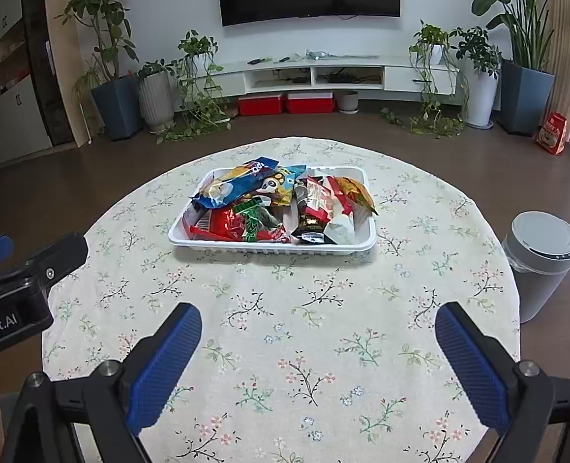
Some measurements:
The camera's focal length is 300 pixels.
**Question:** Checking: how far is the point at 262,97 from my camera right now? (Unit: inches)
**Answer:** I'd say 83.4 inches.

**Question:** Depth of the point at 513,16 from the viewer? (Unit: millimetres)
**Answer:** 1234 millimetres.

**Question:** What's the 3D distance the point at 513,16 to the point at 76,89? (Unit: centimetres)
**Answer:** 374.6 centimetres or so.

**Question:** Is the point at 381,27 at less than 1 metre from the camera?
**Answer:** No

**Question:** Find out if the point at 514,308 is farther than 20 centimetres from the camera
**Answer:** Yes

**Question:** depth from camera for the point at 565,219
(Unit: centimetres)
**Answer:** Maybe 101.4 centimetres.

